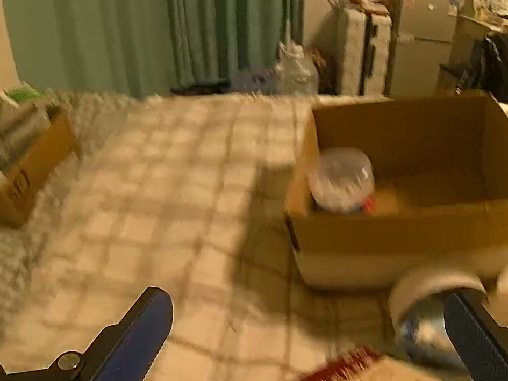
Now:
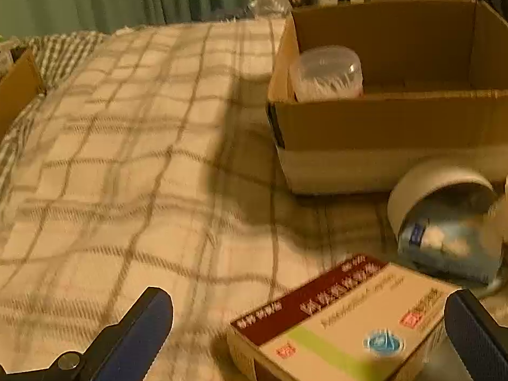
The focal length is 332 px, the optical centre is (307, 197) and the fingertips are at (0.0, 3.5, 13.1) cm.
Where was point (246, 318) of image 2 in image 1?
out of view
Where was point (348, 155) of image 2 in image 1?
[355, 260]
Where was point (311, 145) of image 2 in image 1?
[323, 249]
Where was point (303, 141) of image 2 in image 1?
[316, 246]
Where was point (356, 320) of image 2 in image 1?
out of view
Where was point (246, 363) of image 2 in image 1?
out of view
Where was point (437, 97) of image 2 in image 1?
[433, 214]
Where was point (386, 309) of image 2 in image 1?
out of view
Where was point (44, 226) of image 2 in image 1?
[84, 299]
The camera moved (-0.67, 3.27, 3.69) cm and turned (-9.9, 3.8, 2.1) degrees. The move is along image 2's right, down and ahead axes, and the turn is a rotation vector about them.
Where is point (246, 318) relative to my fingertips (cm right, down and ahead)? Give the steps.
Same point in image 1: out of view, so can't triangulate
Depth: about 13.9 cm
Right of the camera: about -2.7 cm
Down from the camera: about 5.4 cm
Offset = (right, down, depth) - fingertips = (-2.7, 5.4, 13.9) - (0.0, 3.5, 13.1) = (-2.7, 1.9, 0.8) cm
Between the fingers? no
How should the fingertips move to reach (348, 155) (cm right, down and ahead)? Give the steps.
Same point in image 1: (355, 260)
Lens distortion: small
With the camera's turn undone = (355, 260) rotated by (9.9, -3.8, -2.1) degrees = (333, 200)
Disparity in y = 200 - 155 = 45 px
Pixels from centre = 200 - 197 = 3 px
Depth = (focal length * move down - pixels from centre * move ahead) / disparity = (332 * 3.27 - 3 * 3.69) / 45 = (1085.64 - 11.07) / 45 = 1074.57 / 45 = 23.9 cm
Right of the camera = (x - centre x) * depth / focal length = (348 - 307) * 23.9 / 332 = 3.0 cm
Down from the camera = (y - centre y) * depth / focal length = (155 - 197) * 23.9 / 332 = -3.0 cm
Offset = (right, down, depth) - fingertips = (3.0, -3.0, 23.9) - (0.0, 3.5, 13.1) = (3.0, -6.5, 10.8) cm
Between the fingers? no
